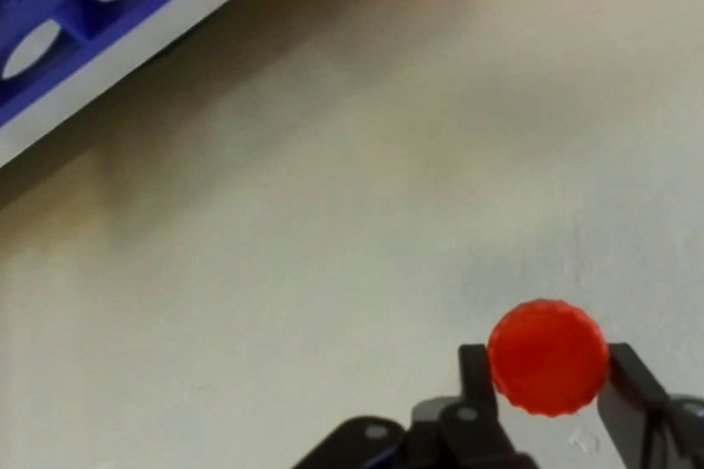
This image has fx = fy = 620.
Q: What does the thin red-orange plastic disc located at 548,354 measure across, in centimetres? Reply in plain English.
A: Width-wise, the thin red-orange plastic disc located at 548,354 comes in at 3.0 cm.
